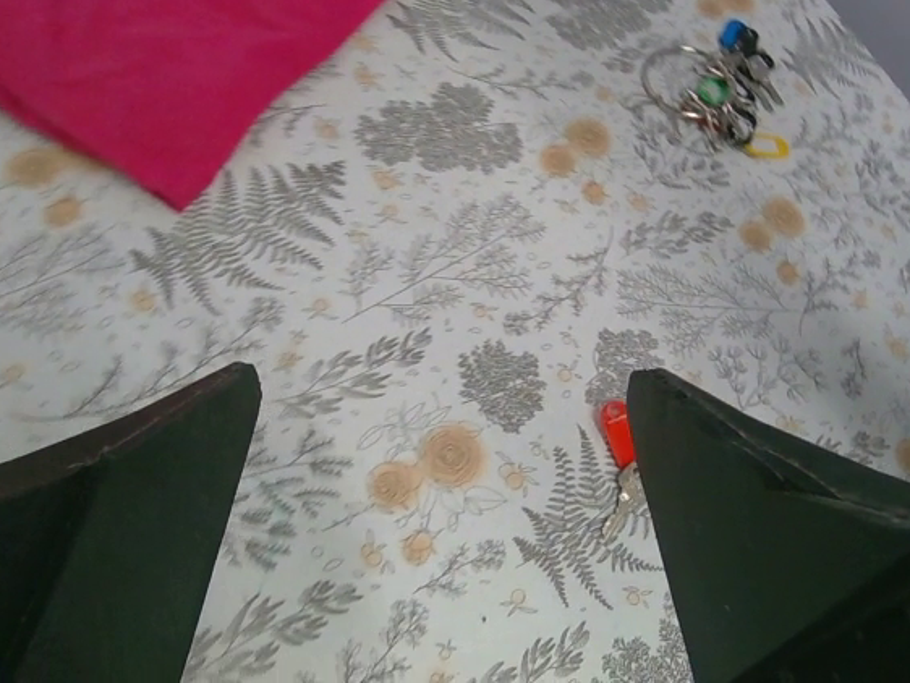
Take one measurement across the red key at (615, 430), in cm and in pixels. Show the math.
Actual size: about 4.5 cm
Opposite edges: (610, 400), (623, 469)
Size in the image = sqrt((623 - 610)^2 + (469 - 400)^2) = 70 px
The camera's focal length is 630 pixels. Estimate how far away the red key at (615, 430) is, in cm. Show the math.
Depth = focal length * actual size / size in the image = 630 * 4.5 / 70 = 40.5 cm
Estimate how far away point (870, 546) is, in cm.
6.5
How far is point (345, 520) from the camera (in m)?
0.363
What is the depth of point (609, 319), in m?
0.456
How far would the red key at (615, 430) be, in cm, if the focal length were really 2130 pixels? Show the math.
Depth = focal length * actual size / size in the image = 2130 * 4.5 / 70 = 136.9 cm
